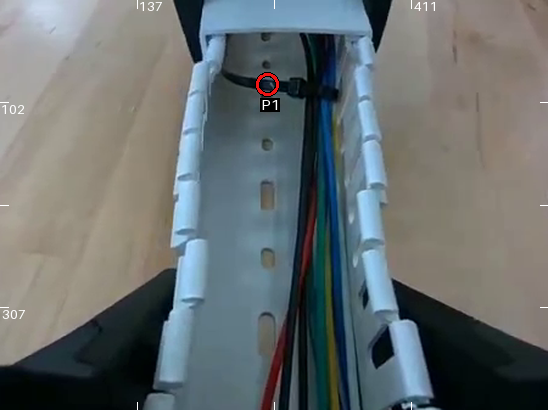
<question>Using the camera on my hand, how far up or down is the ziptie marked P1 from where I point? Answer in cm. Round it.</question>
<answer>Up: 5 centimeters</answer>
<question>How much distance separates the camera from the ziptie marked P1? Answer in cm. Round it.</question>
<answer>15 centimeters</answer>
